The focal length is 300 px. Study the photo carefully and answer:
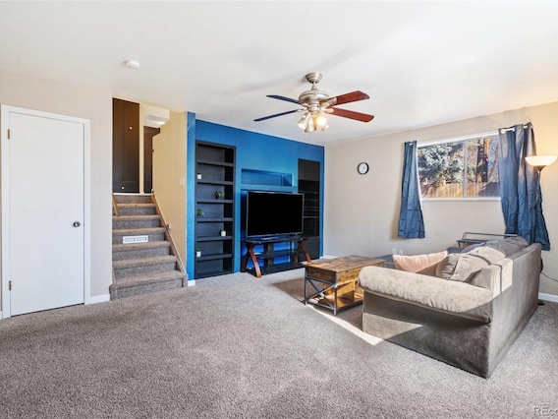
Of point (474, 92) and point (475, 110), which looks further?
point (475, 110)

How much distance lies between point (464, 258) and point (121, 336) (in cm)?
291

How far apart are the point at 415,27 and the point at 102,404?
10.5ft

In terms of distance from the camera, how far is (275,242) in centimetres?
524

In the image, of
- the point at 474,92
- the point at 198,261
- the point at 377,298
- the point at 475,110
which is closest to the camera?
the point at 377,298

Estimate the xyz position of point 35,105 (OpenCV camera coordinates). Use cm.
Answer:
(-257, -110, 319)

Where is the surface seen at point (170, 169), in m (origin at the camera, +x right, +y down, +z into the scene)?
(-1.78, -0.66, 4.94)

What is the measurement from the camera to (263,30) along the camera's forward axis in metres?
2.26

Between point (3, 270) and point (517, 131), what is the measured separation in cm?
623

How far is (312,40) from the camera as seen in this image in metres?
2.38

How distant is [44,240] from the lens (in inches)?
129

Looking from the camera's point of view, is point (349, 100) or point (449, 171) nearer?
point (349, 100)

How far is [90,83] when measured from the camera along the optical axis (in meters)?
3.33

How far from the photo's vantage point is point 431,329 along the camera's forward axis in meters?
2.26

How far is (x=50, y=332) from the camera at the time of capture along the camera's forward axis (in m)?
2.71

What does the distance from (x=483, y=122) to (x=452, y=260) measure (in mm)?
3008

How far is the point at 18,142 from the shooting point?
3.12 m

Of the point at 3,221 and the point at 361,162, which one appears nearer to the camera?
the point at 3,221

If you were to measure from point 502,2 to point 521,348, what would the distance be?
258 centimetres

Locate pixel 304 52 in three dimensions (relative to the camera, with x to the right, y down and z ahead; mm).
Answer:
(217, -1347, 2566)

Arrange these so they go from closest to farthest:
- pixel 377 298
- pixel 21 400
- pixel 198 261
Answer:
pixel 21 400 < pixel 377 298 < pixel 198 261

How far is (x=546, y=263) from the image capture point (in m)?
3.77

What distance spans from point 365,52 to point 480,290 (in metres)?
2.06
